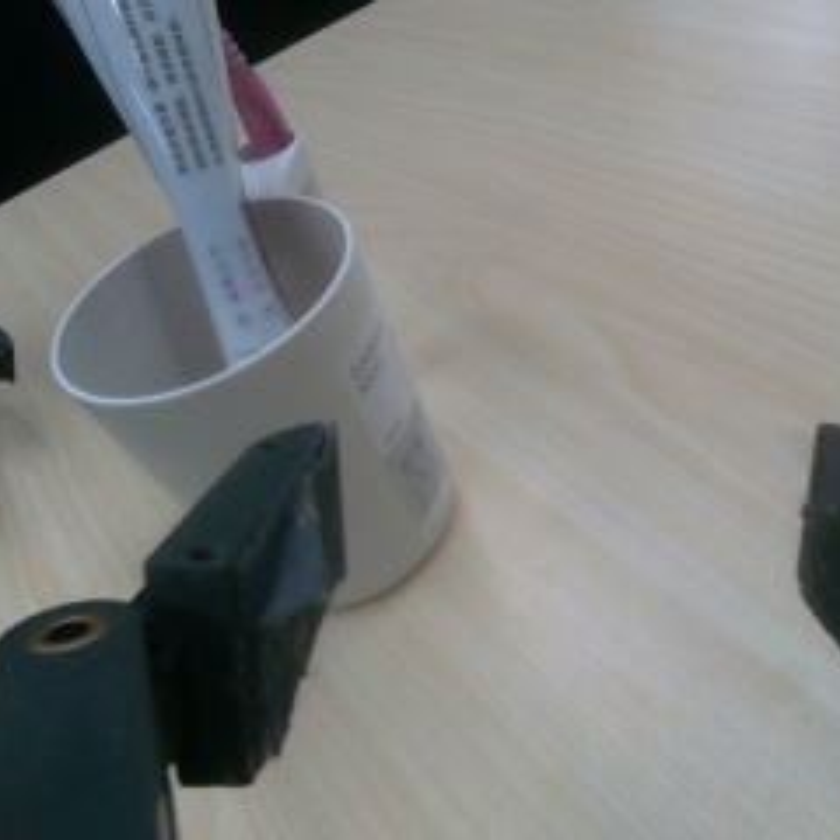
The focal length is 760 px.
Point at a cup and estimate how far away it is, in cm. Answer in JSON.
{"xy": [187, 411], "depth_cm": 16.0}
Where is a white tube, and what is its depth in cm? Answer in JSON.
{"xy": [152, 40], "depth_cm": 16.2}
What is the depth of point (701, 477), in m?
0.232
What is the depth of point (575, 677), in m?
0.200
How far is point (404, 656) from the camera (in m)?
0.215
